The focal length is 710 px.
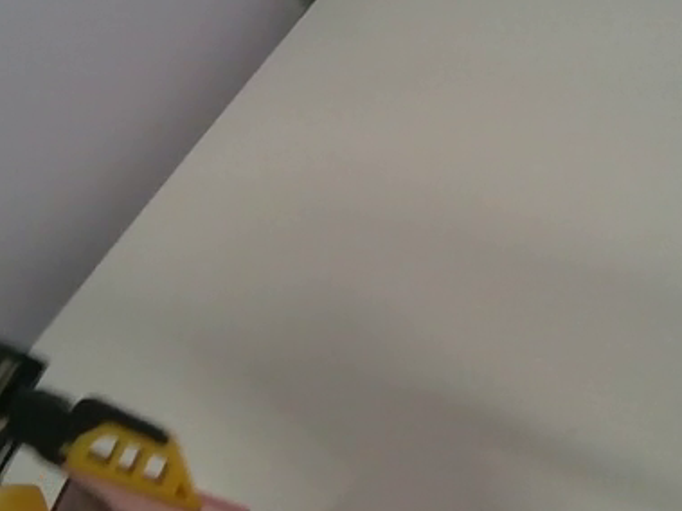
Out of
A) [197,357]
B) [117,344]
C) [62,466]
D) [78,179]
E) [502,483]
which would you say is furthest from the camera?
[78,179]

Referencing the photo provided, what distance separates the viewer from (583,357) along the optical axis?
0.367 meters

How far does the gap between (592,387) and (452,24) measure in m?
0.421

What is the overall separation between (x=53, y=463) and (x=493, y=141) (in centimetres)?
37.2

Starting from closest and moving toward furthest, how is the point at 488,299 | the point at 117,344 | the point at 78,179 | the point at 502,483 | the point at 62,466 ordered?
the point at 62,466 < the point at 502,483 < the point at 488,299 < the point at 117,344 < the point at 78,179

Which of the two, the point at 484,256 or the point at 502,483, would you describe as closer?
the point at 502,483

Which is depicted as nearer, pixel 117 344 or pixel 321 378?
pixel 321 378

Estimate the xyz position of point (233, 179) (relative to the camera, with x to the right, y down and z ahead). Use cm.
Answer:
(-10.8, -7.7, 71.8)

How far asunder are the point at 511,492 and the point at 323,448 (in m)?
0.130

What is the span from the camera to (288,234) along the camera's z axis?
59.9cm

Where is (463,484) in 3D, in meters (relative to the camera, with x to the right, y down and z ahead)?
(0.064, 0.120, 0.364)

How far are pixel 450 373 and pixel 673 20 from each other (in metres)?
0.303

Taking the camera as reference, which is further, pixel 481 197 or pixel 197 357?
pixel 197 357

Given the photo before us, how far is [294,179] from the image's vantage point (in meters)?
0.648

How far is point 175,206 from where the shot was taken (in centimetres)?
75.8

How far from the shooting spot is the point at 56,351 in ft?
2.351

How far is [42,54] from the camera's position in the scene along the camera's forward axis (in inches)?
29.91

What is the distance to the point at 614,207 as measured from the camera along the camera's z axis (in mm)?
415

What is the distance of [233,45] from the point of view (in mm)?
888

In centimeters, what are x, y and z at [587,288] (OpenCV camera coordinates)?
(14.0, 1.9, 39.1)

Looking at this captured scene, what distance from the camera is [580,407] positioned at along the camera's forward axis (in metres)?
0.351

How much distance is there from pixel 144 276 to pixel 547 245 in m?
0.421

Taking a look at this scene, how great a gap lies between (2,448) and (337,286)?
12.46 inches
